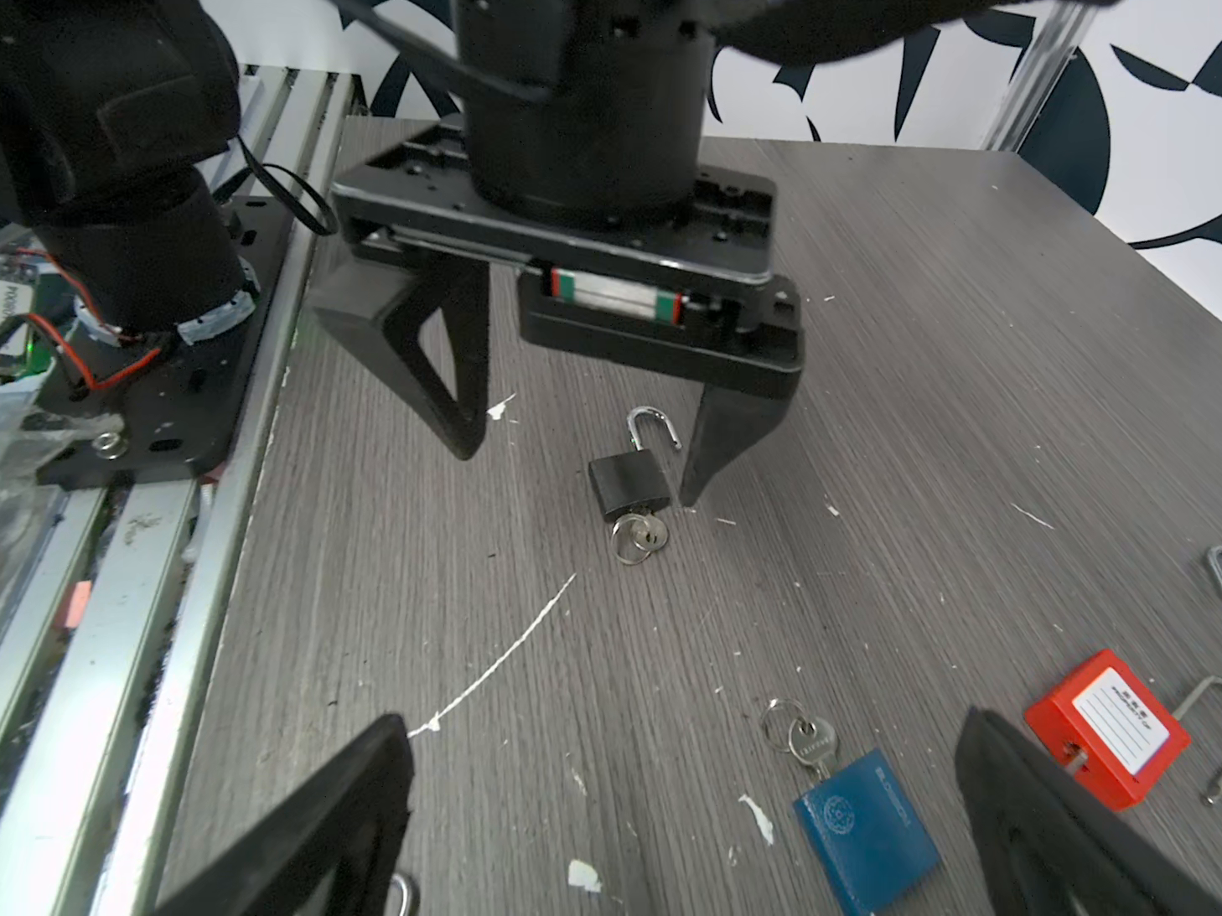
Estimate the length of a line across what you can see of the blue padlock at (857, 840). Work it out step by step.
Real size ≈ 3.6 cm
Endpoints: (822, 861), (913, 809)
Size in pixels = √((913 − 822)² + (861 − 809)²) = 105 px
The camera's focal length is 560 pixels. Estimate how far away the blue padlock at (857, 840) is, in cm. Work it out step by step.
Distance = focal length × real size / size in pixels = 560 × 3.6 / 105 = 19.2 cm
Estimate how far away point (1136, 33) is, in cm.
58.7
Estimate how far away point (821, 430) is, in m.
0.33
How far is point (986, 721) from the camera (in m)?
0.09
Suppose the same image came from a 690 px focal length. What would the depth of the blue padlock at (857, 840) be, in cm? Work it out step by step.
Distance = focal length × real size / size in pixels = 690 × 3.6 / 105 = 23.7 cm
